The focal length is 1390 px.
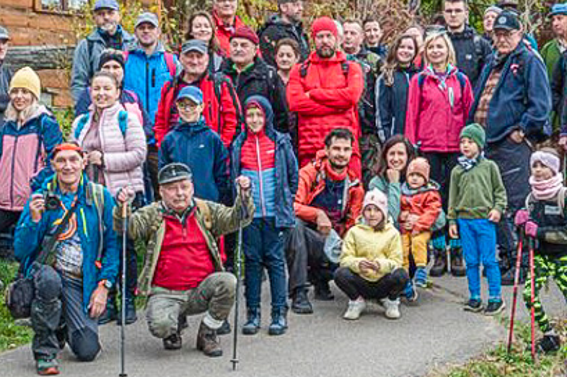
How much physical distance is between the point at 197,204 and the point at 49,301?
1.31 m

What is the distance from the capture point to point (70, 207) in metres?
10.1

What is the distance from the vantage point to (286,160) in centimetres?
1116

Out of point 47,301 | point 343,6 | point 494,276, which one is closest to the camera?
point 47,301

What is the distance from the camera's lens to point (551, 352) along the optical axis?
413 inches

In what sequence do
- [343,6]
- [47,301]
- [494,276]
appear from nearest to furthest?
1. [47,301]
2. [494,276]
3. [343,6]

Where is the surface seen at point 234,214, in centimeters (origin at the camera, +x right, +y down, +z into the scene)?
(-36, 19, 1026)

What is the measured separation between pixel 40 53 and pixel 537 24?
27.4ft

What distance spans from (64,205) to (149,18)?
8.59 ft

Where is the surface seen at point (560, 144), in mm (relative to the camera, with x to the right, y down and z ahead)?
(2615, -412, 13013)

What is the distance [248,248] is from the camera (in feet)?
36.2

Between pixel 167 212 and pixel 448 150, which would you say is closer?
pixel 167 212

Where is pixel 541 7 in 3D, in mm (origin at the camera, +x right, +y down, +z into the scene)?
(3924, -2754, 20988)

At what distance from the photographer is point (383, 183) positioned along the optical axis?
39.4 ft

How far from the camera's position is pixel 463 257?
12.3 metres

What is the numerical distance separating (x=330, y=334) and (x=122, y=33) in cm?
344

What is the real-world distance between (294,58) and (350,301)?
8.21 feet

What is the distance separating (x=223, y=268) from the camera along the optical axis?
33.9 ft

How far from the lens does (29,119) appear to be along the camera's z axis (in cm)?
1145

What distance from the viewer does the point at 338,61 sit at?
40.8 feet

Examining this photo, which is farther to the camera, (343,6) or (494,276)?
(343,6)

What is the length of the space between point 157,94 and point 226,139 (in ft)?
3.05
